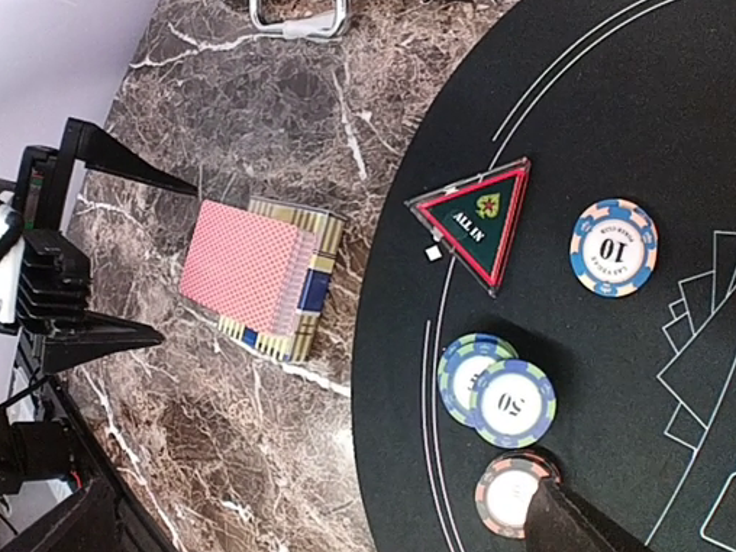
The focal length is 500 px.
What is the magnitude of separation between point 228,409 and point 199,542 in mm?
115

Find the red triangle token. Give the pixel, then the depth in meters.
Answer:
(477, 223), 0.243 meters

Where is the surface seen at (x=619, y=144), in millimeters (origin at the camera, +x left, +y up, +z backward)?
(-122, 62, -213)

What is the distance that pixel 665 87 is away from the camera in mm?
202

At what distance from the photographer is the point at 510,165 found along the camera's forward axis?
9.26 inches

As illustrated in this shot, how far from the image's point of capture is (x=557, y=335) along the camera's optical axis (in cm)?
22.0

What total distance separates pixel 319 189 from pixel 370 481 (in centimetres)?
17.8

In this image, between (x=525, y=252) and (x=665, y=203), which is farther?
(x=525, y=252)

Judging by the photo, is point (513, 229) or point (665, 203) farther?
point (513, 229)

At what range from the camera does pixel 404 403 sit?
0.256 m

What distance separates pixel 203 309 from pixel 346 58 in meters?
0.205

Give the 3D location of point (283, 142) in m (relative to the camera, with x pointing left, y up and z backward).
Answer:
(0.057, 0.092, -0.329)

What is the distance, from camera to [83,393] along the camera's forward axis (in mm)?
437

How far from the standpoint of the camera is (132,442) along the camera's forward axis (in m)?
0.382

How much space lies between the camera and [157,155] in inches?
16.25

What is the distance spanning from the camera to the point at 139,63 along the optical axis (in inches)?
18.17

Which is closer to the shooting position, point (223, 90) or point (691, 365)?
point (691, 365)

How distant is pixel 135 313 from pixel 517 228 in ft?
1.065
